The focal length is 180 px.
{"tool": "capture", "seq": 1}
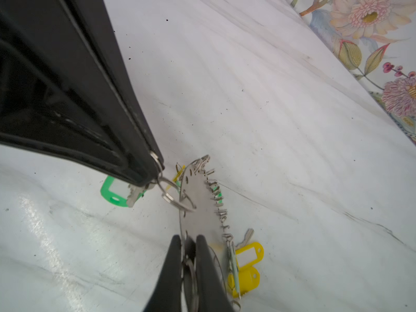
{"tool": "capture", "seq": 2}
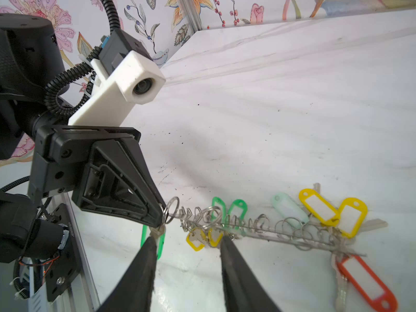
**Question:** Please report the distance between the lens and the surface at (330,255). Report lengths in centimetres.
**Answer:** 21.2 centimetres.

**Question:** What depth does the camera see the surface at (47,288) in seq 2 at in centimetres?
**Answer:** 29.3 centimetres.

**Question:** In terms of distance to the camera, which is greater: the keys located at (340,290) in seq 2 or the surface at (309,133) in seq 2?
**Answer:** The surface at (309,133) in seq 2.

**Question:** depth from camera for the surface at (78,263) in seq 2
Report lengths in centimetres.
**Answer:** 30.1 centimetres.

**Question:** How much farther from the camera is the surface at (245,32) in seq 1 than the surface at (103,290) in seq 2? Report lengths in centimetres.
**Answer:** 9.6 centimetres.

